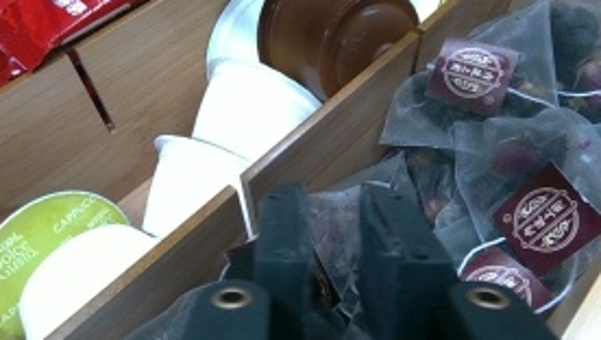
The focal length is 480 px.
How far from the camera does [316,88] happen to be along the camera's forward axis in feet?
0.481

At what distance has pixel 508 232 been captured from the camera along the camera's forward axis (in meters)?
0.117

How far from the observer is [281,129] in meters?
0.148

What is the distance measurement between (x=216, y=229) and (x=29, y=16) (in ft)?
0.286

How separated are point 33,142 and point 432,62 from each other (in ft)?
0.397

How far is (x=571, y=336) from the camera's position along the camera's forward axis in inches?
3.26

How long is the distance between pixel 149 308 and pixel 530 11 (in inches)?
4.99

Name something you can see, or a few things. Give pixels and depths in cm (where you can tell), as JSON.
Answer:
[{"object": "brown capsule", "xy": [334, 14], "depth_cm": 13.7}, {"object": "clear tea bag", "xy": [340, 290]}, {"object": "green-lidded Dolce Gusto capsule", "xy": [29, 251], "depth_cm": 11.8}]

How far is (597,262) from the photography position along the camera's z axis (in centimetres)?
9.8

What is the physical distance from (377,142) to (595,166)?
0.060 meters

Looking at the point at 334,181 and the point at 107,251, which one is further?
the point at 334,181

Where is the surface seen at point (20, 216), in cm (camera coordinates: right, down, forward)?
(-7.2, 1.2, 12.0)

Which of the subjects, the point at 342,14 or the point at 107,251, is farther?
the point at 342,14

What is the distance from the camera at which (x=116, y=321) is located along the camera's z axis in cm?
9.4

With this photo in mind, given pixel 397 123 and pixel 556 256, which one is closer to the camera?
pixel 556 256

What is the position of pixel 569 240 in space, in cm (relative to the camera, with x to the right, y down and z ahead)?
(6.0, 1.6, 10.6)

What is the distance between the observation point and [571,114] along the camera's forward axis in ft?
0.378

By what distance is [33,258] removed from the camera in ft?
0.386
